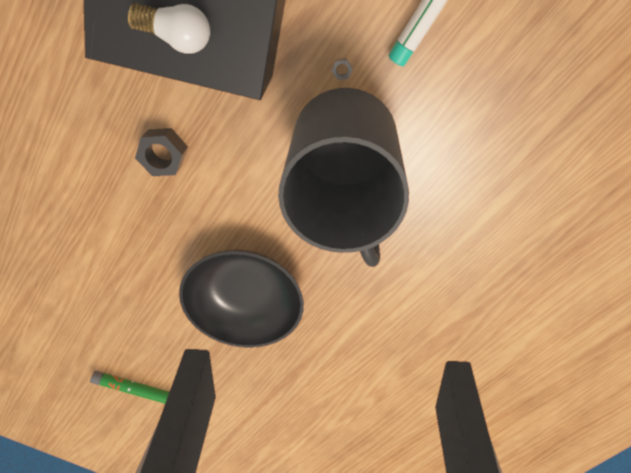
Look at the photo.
sideways move to the bulb at (173, 25) (centimeters; count left as positive): 8.9
the bowl at (242, 299) lateral side relative to the gripper: left
the mug at (344, 175) lateral offset from jaws (centimeters; positive means left): -0.4
the nut at (339, 75) ahead of fingertips along the tool axis (centimeters): 26.9
the mug at (344, 175) observed depth (centimeters): 39.9
fingertip proximity pixel (245, 68) or pixel (420, 15): pixel (245, 68)
